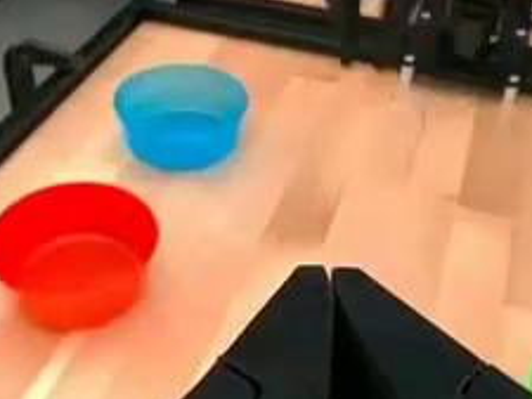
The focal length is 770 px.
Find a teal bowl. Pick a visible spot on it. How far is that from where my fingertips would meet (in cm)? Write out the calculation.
Where the fingertips would meet: at (324, 299), depth ≈ 11.0 cm
Teal bowl: at (180, 116), depth ≈ 69.7 cm
Forward = object depth − fingertip depth = 69.7 − 11.0 = 58.7 cm
Right of the fingertips ≈ -7.6 cm
Down from the fingertips ≈ -6.3 cm
Straight-line distance = √(forward² + right² + down²) = √(58.7² + (-7.6)² + (-6.3)²) = 59.5 cm
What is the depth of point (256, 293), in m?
0.562
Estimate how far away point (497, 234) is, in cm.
62.3
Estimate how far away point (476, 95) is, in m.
0.792
